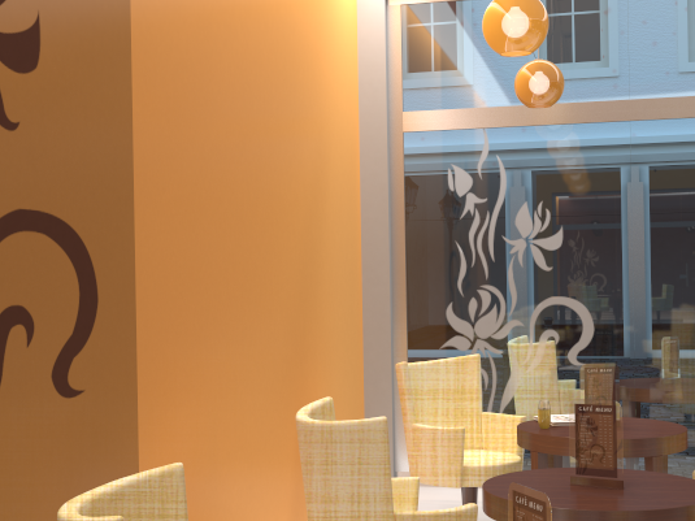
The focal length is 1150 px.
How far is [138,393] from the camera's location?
424 centimetres

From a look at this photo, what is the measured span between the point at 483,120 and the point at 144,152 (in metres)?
4.11

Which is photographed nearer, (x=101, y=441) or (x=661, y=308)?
(x=101, y=441)

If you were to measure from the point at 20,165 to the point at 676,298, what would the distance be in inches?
213

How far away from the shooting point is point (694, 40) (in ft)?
25.4

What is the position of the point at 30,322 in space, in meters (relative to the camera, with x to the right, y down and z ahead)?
(-0.96, 0.19, 3.45)

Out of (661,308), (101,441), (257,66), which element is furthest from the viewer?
(661,308)

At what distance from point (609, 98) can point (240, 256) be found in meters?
3.48

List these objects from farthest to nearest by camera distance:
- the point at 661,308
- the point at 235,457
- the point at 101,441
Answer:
the point at 661,308
the point at 235,457
the point at 101,441

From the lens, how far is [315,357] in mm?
6813

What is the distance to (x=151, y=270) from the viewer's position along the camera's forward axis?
4385mm

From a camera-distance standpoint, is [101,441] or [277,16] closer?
[101,441]

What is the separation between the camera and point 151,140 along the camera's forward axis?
4412mm

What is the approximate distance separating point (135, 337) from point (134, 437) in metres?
0.37

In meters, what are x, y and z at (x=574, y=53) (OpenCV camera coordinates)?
(1.54, -1.40, 7.92)

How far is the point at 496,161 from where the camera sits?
803 centimetres

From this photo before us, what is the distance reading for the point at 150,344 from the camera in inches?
172

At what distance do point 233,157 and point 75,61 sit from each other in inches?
64.8

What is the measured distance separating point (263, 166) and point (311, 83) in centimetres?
117

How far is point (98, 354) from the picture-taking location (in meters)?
3.91

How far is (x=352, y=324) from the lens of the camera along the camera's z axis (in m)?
7.83

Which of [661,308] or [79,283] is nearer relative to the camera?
[79,283]

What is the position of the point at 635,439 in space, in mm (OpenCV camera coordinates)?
(1413, 881, 5720)
